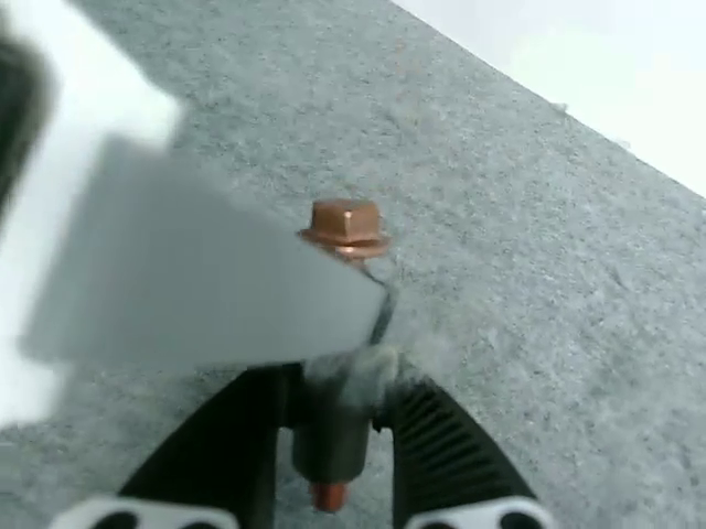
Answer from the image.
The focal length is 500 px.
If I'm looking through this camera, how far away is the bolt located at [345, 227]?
Roughly 11.9 centimeters.
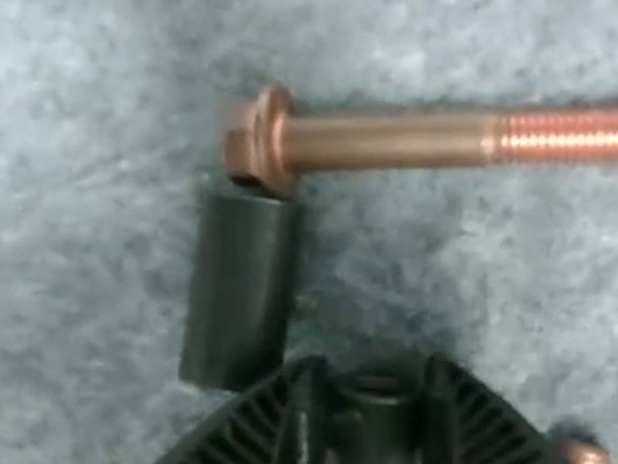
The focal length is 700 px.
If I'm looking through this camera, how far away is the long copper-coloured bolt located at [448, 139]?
Roughly 12.0 centimeters.
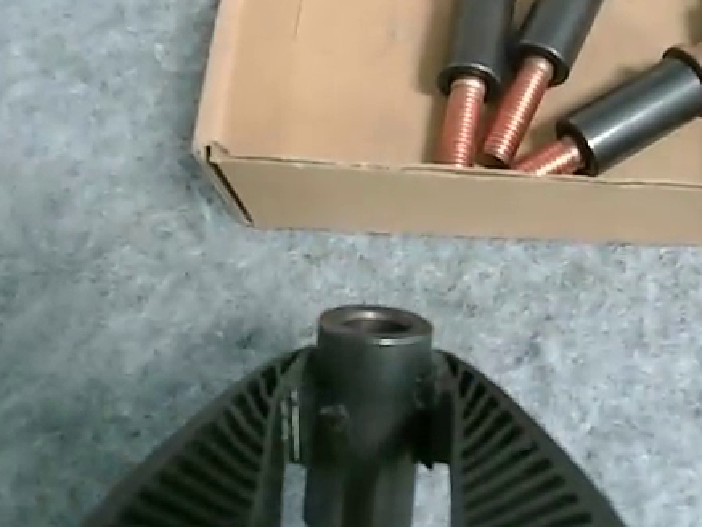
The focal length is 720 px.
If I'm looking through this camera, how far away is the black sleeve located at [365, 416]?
Roughly 11.5 centimeters.
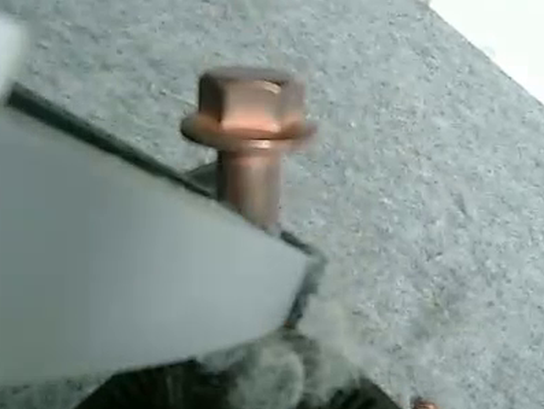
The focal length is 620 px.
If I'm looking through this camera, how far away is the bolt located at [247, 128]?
Roughly 9.2 centimeters.
